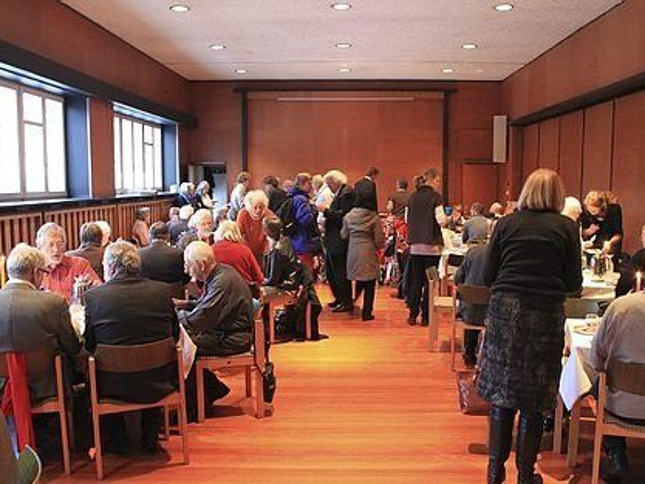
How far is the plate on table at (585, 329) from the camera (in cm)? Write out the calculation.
Opposite edges: (569, 329), (596, 329)
True size ≈ 15.4 cm
Size in the image = 596 - 569 = 27 px
Focal length ≈ 660 px
Distance = focal length * true size / size in the image = 660 * 15.4 / 27 = 376.4 cm
